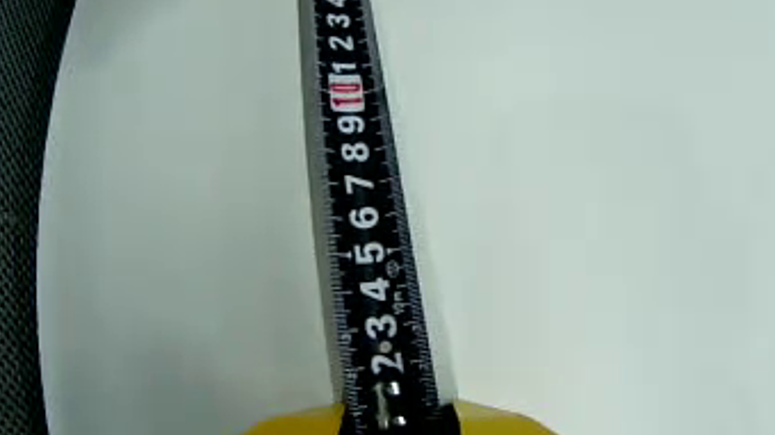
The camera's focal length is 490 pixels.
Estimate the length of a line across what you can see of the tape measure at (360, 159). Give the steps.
Actual span: about 2.4 cm
Opposite edges: (314, 167), (395, 154)
Span in pixels = sqrt((395 - 314)^2 + (167 - 154)^2) = 82 px
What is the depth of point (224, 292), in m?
0.138
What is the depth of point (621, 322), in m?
0.130
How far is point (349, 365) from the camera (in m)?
0.118
